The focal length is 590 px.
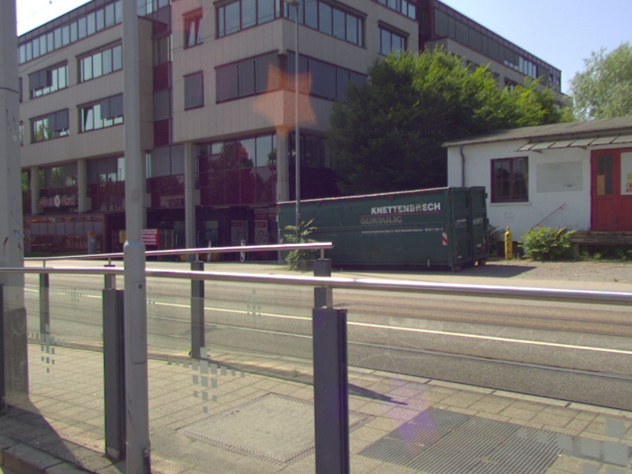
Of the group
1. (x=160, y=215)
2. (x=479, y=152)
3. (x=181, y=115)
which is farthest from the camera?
(x=160, y=215)

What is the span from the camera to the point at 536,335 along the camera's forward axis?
7.74m

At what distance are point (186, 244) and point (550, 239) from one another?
2152 centimetres

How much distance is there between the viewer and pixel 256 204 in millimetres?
32604

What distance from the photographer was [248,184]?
32.9m

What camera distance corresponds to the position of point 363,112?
2630 centimetres

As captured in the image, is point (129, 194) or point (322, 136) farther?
point (322, 136)

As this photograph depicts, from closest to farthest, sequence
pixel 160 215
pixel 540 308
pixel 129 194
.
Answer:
pixel 129 194 → pixel 540 308 → pixel 160 215

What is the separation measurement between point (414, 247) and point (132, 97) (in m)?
16.3

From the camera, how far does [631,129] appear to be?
1959cm

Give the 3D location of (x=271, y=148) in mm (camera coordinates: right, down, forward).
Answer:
(-2777, -5362, 36555)

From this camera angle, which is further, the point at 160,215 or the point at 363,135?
the point at 160,215

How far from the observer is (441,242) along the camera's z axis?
18.2m

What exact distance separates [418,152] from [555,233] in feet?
30.9

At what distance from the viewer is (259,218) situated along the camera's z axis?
39.2 m

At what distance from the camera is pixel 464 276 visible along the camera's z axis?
17998mm

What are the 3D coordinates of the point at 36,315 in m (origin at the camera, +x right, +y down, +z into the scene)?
(-5.23, 1.43, 10.79)

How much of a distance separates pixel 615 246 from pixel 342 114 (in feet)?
40.5

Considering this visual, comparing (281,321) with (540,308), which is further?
(540,308)

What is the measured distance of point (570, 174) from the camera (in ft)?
68.7

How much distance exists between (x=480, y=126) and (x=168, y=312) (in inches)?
774

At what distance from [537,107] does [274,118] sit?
17747 millimetres

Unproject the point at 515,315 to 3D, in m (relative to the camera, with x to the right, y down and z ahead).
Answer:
(3.10, 1.19, 9.52)
